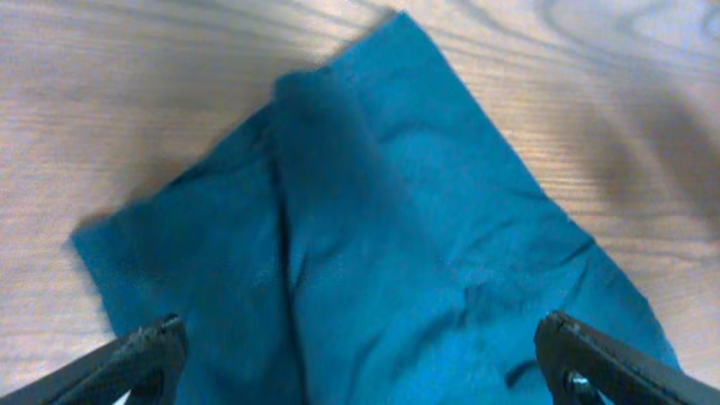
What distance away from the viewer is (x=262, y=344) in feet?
0.672

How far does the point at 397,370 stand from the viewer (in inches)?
8.50

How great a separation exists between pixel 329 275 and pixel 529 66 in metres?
0.254

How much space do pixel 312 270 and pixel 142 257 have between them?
91 millimetres

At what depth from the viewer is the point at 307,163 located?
0.221 meters

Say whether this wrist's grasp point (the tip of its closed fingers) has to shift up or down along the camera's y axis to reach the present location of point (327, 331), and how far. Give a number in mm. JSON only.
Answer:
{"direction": "down", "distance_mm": 40}

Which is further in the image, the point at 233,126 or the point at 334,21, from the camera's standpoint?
the point at 334,21

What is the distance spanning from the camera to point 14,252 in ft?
0.606

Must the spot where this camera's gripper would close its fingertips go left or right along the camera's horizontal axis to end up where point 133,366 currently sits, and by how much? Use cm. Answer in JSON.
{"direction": "left", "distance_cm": 4.5}

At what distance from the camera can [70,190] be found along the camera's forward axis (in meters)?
0.196

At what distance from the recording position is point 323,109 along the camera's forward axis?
227 millimetres

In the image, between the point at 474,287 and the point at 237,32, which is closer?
the point at 237,32

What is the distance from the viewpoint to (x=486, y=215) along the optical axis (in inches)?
10.91

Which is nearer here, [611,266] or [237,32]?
[237,32]

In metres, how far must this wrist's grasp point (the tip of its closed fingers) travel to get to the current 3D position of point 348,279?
0.123

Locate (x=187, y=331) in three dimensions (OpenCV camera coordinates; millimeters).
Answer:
(-94, 69, 194)

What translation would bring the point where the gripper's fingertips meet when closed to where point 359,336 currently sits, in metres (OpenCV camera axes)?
(-0.001, 0.044, 0.117)

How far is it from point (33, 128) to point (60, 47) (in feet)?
0.161

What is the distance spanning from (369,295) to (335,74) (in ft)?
0.476

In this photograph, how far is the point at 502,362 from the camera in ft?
0.823

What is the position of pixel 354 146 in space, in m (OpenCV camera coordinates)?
(-0.005, -0.035, 0.230)

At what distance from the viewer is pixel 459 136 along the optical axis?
27.8 centimetres

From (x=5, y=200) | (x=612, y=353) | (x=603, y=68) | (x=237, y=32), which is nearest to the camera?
(x=612, y=353)

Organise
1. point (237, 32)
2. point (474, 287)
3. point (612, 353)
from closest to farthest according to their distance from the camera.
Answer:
point (612, 353) < point (237, 32) < point (474, 287)

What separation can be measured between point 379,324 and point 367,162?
99 mm

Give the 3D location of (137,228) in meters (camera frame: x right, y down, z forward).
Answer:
(-0.122, 0.014, 0.196)

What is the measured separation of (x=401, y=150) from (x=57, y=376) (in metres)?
0.225
